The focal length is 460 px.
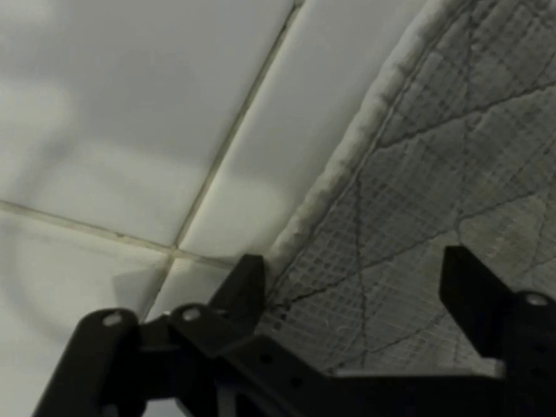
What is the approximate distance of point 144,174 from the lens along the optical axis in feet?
0.42

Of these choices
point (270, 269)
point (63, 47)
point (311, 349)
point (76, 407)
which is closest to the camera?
point (76, 407)

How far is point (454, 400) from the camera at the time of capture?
89 millimetres

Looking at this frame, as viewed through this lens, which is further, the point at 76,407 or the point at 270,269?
the point at 270,269

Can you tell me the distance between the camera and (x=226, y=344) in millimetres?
103

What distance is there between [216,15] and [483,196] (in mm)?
125

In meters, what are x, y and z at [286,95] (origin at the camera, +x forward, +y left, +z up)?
(0.136, -0.002, 0.033)

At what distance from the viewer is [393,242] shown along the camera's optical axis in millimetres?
173

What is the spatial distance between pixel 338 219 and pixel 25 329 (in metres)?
0.10

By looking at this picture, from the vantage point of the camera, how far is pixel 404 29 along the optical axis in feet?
0.47

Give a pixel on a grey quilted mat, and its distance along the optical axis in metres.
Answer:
(458, 160), 0.169 metres

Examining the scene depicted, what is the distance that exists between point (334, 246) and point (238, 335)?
6.6cm

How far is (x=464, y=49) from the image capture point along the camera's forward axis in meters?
0.15

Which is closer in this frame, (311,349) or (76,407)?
(76,407)

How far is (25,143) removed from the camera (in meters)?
0.11

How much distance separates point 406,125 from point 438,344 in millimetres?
115

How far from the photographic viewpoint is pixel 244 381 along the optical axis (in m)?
0.09

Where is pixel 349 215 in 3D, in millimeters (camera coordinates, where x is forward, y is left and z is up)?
(158, -25, -2)
